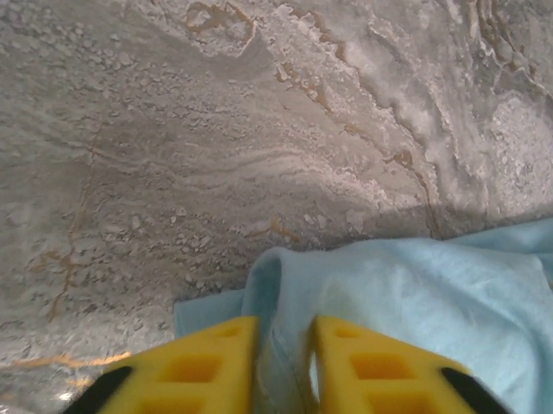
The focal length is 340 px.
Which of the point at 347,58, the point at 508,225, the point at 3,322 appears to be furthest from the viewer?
the point at 508,225

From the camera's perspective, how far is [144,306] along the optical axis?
0.107 meters

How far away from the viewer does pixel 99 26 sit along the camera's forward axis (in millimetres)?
92

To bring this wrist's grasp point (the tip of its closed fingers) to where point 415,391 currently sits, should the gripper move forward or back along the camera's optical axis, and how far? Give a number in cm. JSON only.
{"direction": "back", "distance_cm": 3.6}

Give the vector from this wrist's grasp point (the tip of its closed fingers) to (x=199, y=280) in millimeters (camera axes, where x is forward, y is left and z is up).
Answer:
(20, 29, 11)

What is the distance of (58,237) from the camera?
0.312 feet

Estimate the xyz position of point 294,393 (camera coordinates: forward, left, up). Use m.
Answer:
(0.084, -0.003, -0.047)

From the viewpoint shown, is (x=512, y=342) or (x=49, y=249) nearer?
(x=49, y=249)

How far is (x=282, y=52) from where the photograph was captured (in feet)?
0.375

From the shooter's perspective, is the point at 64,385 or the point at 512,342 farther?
the point at 512,342

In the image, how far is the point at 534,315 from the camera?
0.147 metres

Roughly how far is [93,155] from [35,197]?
0.019 meters

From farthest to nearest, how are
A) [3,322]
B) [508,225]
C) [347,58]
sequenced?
[508,225]
[347,58]
[3,322]

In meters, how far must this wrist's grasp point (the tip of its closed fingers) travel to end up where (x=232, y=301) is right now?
0.027

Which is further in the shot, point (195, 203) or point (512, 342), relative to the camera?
point (512, 342)

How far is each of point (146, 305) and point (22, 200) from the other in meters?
0.046

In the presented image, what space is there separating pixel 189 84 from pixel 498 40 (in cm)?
14.4

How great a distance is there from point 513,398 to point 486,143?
4.41 inches

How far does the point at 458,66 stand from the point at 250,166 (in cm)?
10.5

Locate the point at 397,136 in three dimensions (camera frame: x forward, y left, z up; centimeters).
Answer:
(13.9, -4.8, 2.9)

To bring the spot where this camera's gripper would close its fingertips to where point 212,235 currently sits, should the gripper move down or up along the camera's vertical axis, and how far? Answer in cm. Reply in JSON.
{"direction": "up", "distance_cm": 2.6}

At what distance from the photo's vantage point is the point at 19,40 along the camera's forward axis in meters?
0.086

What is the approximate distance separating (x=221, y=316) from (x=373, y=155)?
83 millimetres

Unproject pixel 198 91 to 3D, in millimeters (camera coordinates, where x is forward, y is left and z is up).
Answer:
(105, 26, 36)

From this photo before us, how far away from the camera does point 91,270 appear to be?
0.326 feet

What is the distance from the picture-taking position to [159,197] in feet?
0.343

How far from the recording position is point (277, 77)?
115 millimetres
